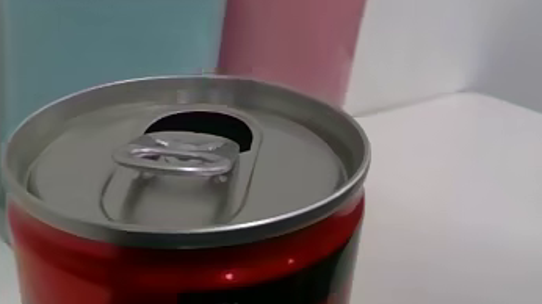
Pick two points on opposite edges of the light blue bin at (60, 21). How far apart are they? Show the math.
True size ≈ 14.6 cm
Edge pixels: (5, 40), (220, 40)
Size in the image = 220 − 5 = 215 px
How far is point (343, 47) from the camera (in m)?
0.517
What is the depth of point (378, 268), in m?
0.506
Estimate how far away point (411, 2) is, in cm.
83.1
